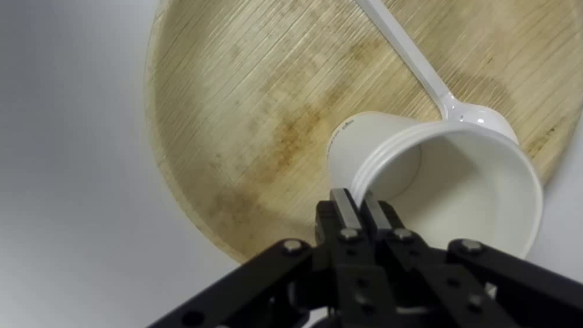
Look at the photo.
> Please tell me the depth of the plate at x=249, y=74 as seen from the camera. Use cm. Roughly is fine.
26 cm.
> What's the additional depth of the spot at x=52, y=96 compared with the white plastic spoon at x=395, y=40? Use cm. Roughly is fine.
5 cm.
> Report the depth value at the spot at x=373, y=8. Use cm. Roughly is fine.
23 cm.
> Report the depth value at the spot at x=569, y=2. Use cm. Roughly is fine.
21 cm.
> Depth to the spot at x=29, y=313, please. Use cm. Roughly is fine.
34 cm.
